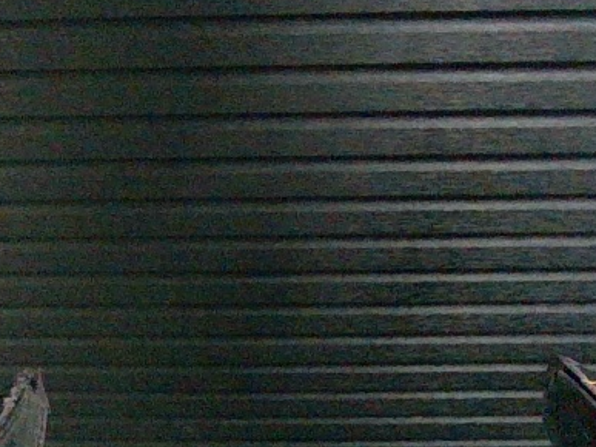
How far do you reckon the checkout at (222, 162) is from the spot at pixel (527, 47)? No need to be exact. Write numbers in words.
fifteen centimetres
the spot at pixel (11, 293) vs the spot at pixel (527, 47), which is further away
the spot at pixel (11, 293)
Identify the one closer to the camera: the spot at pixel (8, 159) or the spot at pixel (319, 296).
the spot at pixel (8, 159)
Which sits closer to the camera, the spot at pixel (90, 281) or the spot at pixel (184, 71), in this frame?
the spot at pixel (184, 71)
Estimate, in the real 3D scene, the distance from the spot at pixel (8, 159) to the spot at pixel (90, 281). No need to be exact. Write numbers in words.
eight centimetres
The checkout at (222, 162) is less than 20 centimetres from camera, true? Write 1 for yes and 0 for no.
0
